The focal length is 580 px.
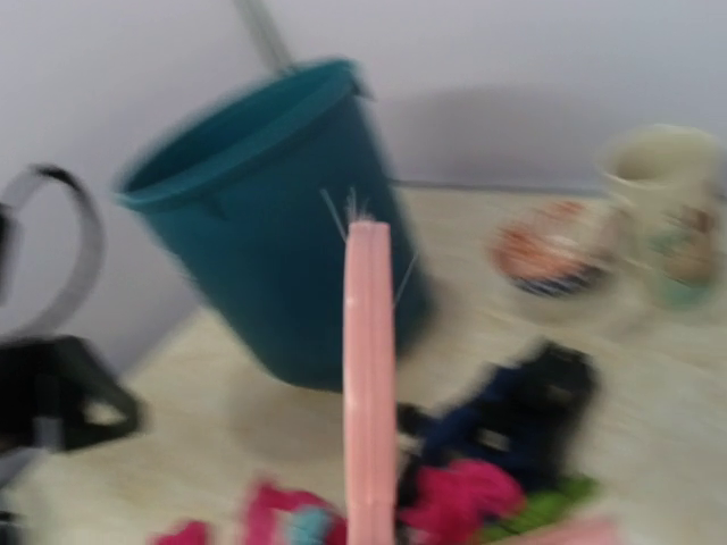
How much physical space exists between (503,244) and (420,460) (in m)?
0.252

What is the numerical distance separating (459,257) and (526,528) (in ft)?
1.235

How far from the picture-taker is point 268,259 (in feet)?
1.506

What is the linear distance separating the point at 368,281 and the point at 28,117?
2.404 ft

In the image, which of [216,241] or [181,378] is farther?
[181,378]

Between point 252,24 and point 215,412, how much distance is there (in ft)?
2.022

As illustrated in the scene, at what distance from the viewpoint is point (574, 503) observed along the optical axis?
364 mm

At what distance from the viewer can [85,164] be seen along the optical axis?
752 mm

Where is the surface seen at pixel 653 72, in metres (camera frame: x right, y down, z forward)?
(0.303, -0.206, 0.537)

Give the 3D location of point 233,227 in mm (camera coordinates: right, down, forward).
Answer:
(-95, -35, 438)

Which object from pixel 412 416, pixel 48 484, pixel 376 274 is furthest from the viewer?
pixel 48 484

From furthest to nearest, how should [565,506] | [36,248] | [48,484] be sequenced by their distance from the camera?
1. [36,248]
2. [48,484]
3. [565,506]

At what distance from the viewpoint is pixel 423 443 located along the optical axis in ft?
1.440

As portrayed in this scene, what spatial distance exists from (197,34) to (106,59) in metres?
0.153

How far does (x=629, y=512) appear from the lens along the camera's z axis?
35.1 centimetres

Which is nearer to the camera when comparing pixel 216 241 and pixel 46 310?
pixel 216 241

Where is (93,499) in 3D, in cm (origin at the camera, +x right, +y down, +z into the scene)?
(-29.9, 25.6, 59.8)

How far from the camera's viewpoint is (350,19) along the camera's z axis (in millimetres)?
772

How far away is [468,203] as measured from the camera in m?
0.771

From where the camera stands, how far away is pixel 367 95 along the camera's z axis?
856 mm

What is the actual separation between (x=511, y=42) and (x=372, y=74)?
0.246 metres

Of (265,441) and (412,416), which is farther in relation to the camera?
(265,441)

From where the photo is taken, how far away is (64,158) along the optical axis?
28.73 inches
